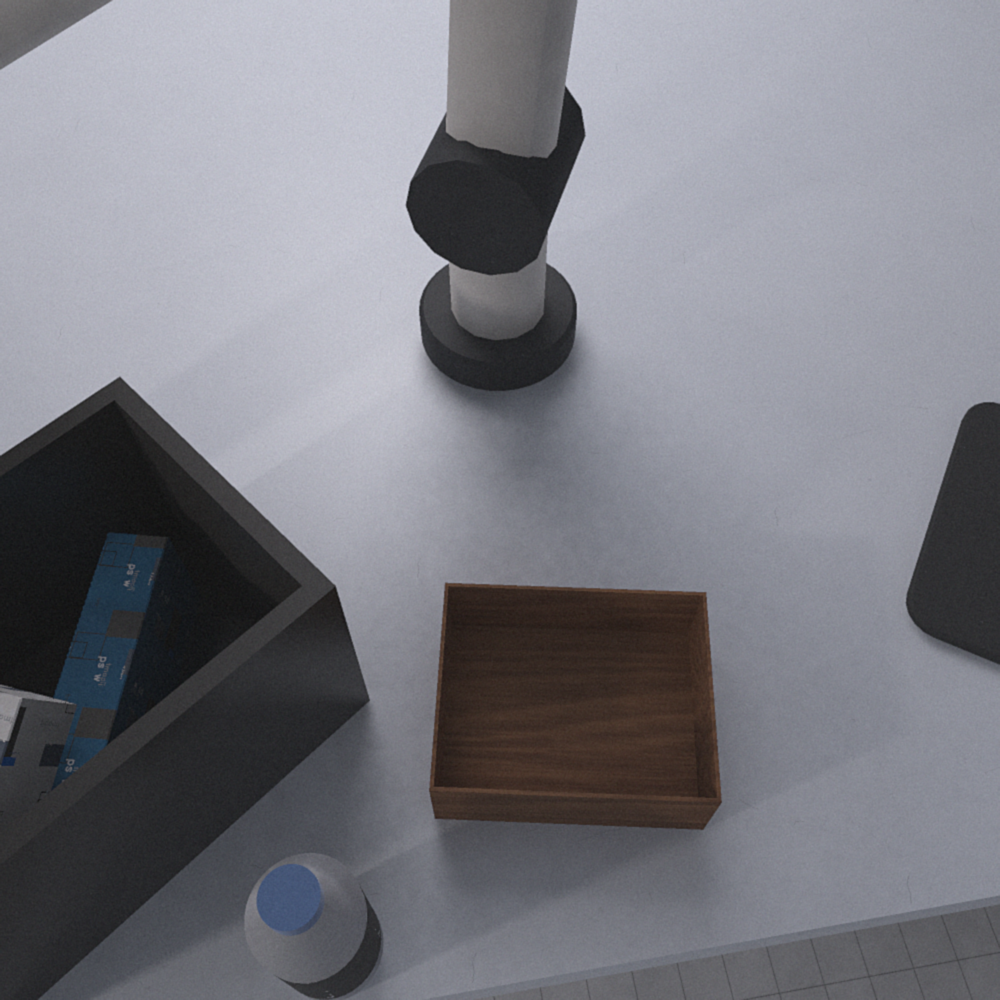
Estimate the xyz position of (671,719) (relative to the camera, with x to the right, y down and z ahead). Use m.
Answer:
(0.114, 0.145, 0.676)

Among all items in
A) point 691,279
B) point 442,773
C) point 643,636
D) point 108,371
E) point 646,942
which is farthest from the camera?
point 691,279

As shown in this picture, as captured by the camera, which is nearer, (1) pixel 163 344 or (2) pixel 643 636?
(2) pixel 643 636

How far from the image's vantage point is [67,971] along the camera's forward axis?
1.958ft

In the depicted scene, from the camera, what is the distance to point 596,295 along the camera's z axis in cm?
87.8

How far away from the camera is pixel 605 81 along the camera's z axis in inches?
40.52

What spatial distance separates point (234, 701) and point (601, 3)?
34.90 inches

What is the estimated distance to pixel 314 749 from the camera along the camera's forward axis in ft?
2.187

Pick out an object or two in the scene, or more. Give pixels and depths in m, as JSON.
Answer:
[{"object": "bottle", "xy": [314, 927], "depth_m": 0.489}]

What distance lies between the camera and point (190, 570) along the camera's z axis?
734 mm

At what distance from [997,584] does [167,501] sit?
0.584 m

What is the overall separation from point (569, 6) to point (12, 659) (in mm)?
545

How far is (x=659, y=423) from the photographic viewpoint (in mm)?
807

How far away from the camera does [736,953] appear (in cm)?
132.8

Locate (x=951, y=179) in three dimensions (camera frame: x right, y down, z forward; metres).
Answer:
(0.422, -0.300, 0.955)

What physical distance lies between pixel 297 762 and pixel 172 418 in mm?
306

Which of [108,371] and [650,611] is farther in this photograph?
[108,371]

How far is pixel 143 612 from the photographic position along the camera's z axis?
0.623 m
